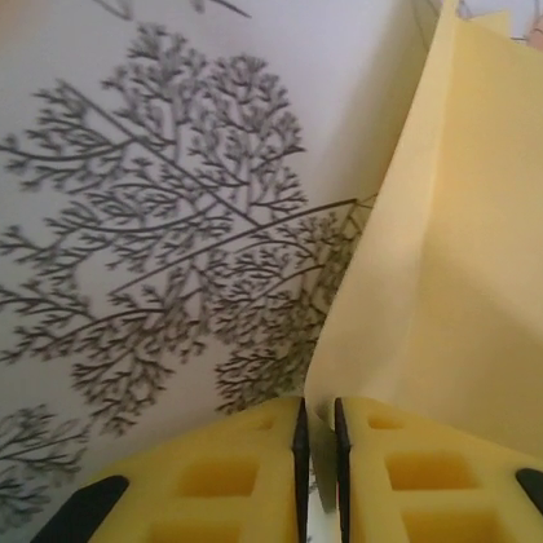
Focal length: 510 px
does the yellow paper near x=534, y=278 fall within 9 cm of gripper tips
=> Yes
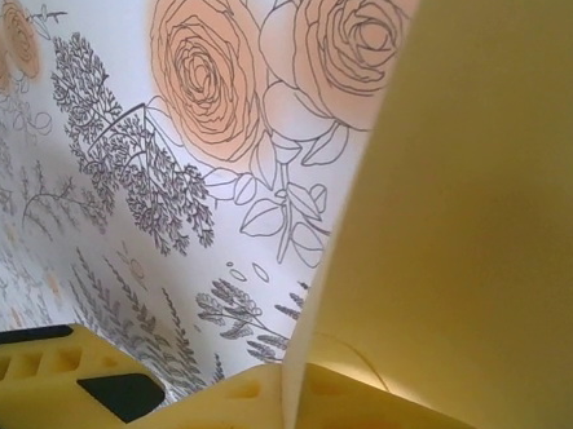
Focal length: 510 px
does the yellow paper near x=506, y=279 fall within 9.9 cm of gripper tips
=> Yes
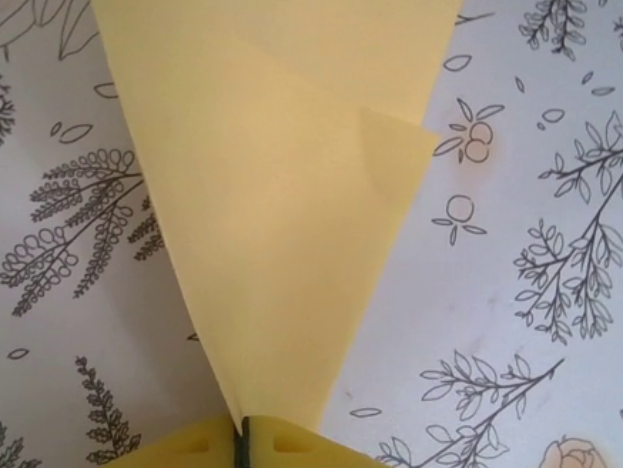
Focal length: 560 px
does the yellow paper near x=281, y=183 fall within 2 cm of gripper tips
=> No
